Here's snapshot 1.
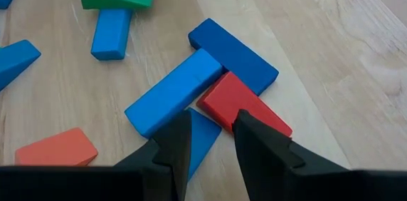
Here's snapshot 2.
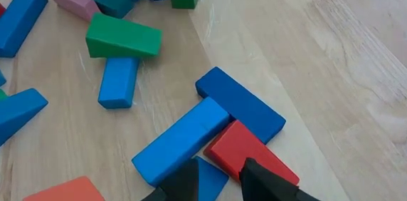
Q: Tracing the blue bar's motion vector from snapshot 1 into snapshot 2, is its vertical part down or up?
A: down
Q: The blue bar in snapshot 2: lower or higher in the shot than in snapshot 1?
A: lower
